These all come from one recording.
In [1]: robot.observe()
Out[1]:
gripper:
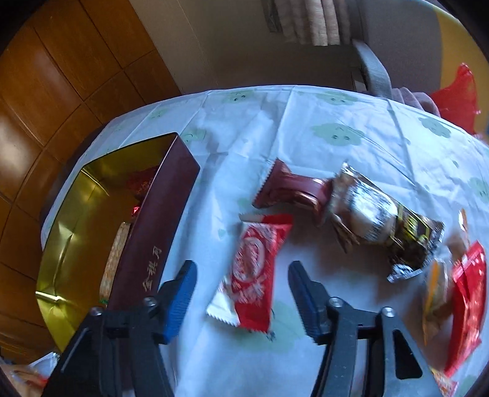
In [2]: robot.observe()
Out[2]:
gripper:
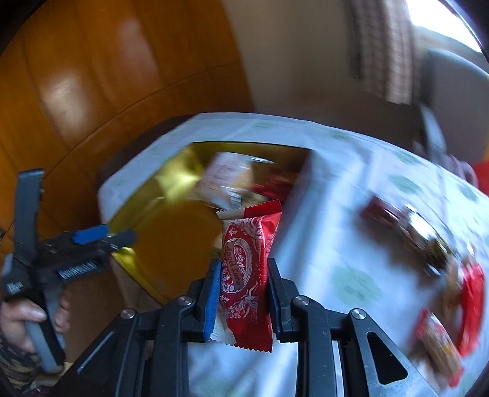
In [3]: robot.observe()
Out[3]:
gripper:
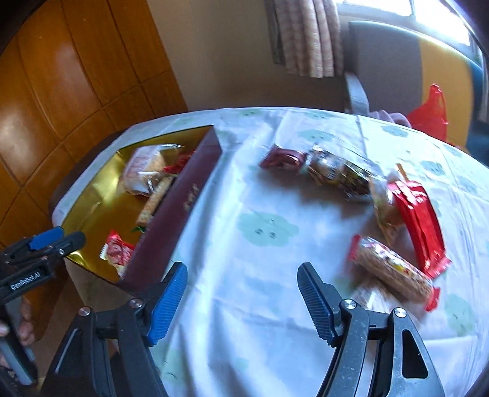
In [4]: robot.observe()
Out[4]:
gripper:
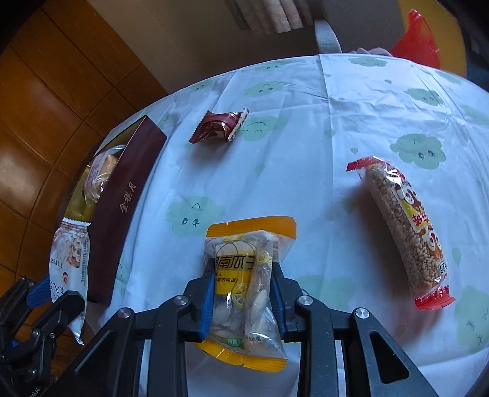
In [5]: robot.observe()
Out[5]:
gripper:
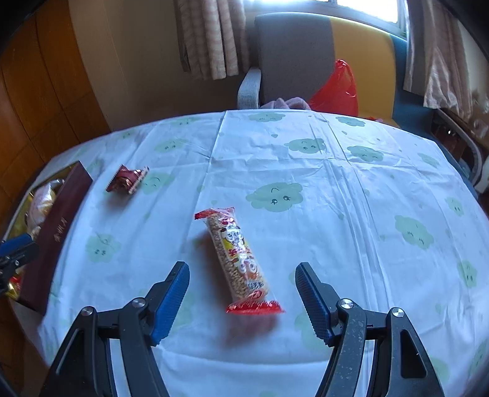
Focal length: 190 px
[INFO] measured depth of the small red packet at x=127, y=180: 234 millimeters
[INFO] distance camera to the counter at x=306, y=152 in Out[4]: 165 millimeters
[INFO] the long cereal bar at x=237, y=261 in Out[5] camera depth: 143 millimeters
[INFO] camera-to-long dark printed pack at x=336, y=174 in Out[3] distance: 215 millimeters
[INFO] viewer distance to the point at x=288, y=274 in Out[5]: 157 millimeters
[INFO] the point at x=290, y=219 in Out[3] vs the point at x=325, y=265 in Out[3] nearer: the point at x=325, y=265 in Out[3]
